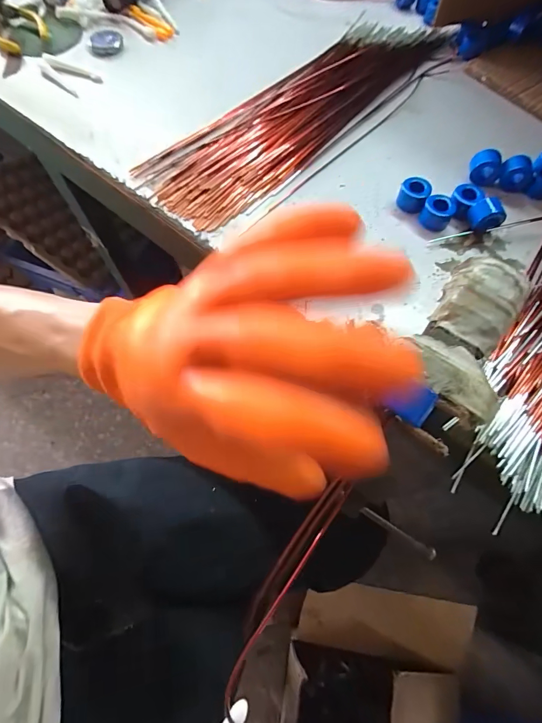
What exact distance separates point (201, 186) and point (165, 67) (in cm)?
24.8

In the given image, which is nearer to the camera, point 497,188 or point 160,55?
point 497,188

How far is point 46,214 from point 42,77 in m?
0.397

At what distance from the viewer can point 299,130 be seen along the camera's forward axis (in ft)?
1.242

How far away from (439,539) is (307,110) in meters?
0.857

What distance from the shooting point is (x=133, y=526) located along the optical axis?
0.368 meters

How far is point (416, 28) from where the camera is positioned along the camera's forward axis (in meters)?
0.456

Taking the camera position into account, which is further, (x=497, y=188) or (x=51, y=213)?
(x=51, y=213)

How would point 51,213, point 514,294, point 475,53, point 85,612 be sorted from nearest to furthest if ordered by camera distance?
point 514,294, point 85,612, point 475,53, point 51,213

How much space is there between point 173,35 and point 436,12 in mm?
317

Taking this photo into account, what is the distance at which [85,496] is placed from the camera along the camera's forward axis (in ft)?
1.208

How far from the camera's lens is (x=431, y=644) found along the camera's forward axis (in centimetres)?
66.0

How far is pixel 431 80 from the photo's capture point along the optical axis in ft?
1.399

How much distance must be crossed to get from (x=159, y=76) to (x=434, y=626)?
94.1 centimetres

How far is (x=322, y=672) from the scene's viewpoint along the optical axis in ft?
2.455

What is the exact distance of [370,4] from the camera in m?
0.481

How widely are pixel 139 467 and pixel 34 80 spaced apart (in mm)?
448

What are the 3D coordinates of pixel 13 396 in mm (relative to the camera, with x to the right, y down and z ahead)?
(-693, 93, 1000)

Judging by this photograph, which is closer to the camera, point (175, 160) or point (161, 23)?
point (175, 160)

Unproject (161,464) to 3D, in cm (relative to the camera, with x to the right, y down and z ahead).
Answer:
(-12.7, 11.9, 43.0)

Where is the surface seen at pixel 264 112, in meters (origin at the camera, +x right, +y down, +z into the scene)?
(-0.006, -0.258, 0.385)

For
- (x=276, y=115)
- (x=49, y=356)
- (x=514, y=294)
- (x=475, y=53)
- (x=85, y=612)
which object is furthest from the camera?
(x=475, y=53)

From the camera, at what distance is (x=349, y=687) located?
723 millimetres
